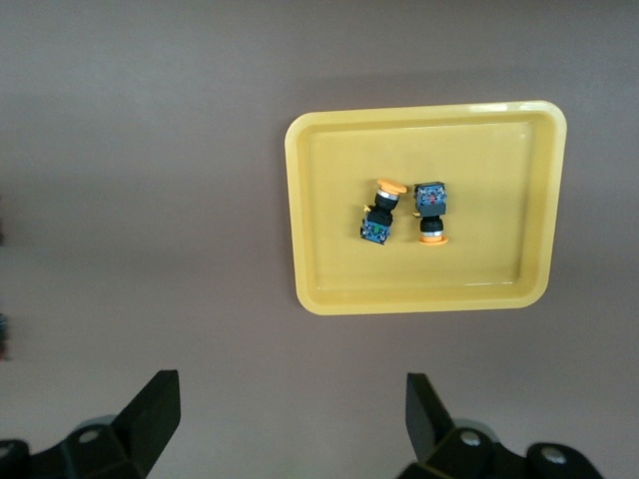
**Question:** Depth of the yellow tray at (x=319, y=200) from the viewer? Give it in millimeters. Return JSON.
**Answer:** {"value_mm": 511}

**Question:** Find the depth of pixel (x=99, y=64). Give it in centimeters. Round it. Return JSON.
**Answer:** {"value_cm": 47}

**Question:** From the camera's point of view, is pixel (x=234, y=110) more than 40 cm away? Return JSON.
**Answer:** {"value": true}

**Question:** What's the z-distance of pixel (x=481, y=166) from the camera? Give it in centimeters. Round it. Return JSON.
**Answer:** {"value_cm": 49}

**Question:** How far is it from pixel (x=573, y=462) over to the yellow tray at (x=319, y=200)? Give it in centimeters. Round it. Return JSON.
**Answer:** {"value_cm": 44}

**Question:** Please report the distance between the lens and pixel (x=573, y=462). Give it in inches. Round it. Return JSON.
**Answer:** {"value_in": 4}

